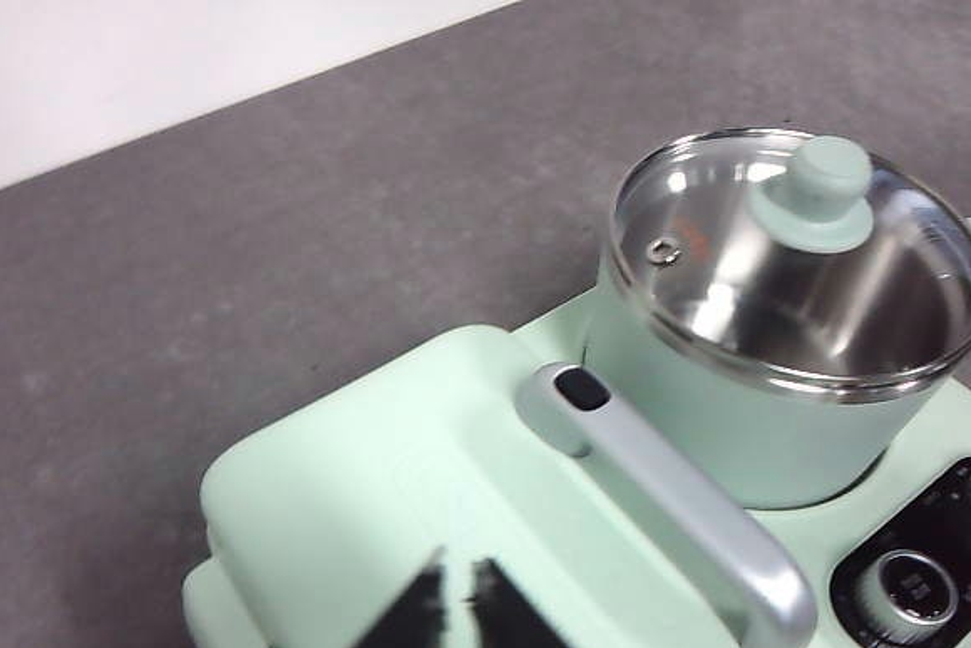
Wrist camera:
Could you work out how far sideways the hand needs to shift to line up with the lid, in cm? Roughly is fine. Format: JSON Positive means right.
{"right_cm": 13}

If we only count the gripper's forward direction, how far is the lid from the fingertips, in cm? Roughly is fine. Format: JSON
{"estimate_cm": 21}

